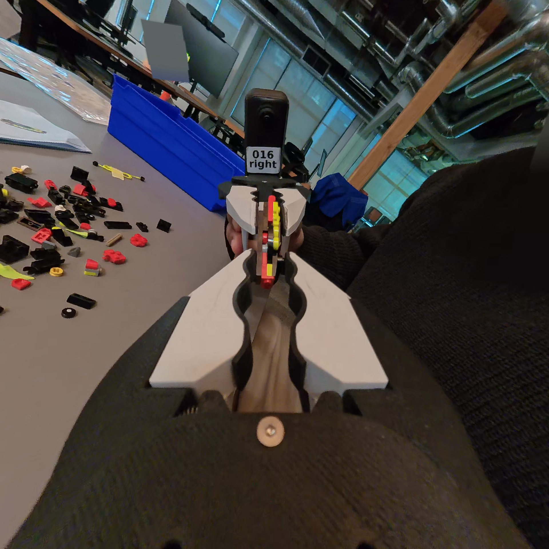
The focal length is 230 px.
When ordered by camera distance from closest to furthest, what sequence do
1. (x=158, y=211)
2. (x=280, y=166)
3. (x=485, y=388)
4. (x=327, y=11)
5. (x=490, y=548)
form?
(x=490, y=548), (x=485, y=388), (x=280, y=166), (x=158, y=211), (x=327, y=11)

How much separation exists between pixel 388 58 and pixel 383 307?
4760 mm

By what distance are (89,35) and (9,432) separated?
2.476 m

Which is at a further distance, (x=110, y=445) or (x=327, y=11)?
(x=327, y=11)

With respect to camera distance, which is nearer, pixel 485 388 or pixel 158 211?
pixel 485 388

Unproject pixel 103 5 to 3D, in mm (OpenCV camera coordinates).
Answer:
(-1937, -3050, 2607)

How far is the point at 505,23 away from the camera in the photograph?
2.103 meters

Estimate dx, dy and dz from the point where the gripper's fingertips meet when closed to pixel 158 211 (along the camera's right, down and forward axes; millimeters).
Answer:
(-181, -84, 207)

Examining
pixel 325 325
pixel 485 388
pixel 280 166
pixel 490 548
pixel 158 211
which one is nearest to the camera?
pixel 490 548

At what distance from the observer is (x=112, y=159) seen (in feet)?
1.292

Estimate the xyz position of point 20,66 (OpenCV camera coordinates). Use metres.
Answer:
(-0.492, -0.403, 0.446)

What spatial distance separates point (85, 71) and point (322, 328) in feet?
17.630

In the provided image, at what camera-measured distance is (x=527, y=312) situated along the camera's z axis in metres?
0.166

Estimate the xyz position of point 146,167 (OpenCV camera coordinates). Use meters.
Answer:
(-0.254, -0.212, 0.457)

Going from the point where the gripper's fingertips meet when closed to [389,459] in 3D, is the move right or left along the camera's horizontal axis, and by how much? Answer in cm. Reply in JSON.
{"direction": "right", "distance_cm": 2.3}

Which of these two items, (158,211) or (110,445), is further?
(158,211)

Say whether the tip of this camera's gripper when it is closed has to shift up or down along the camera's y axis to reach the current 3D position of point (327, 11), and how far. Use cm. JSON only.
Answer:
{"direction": "up", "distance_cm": 402.0}

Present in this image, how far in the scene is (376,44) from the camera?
334.5cm

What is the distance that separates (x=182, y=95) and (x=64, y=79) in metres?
2.784

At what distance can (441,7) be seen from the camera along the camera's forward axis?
201.2 cm

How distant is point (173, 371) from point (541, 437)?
20.6 centimetres

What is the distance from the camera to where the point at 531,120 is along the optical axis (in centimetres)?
258.6

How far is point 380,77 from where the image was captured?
13.476 feet

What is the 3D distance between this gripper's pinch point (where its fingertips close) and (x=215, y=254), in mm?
235

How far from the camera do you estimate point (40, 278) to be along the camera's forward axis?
17.7 centimetres

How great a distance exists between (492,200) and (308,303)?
0.850 feet

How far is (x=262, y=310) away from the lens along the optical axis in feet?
1.065
